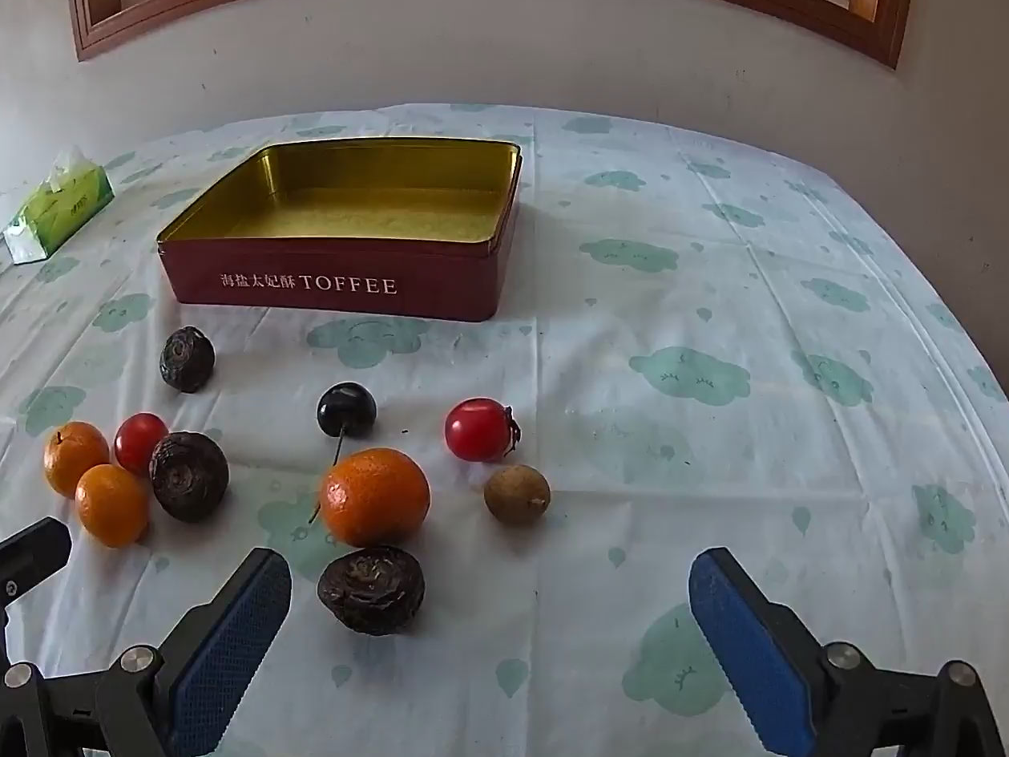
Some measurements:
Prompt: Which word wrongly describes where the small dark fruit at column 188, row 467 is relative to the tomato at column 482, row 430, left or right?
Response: right

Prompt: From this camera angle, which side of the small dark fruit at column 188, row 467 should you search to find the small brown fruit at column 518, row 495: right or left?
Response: right

